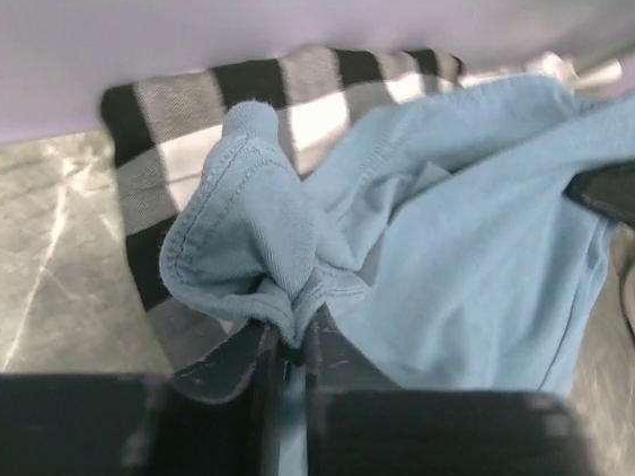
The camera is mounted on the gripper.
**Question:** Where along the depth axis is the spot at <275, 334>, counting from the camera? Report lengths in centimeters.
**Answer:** Its depth is about 10.4 centimeters.

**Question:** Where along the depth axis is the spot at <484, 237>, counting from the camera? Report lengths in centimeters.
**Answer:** Its depth is about 21.8 centimeters.

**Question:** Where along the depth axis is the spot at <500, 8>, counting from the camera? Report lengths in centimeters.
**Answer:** Its depth is about 32.6 centimeters.

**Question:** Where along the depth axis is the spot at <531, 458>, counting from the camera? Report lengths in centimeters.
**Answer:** Its depth is about 3.0 centimeters.

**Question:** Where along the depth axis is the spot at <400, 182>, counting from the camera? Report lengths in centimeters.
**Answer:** Its depth is about 22.3 centimeters.

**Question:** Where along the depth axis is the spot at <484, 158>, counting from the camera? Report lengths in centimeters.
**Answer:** Its depth is about 23.5 centimeters.

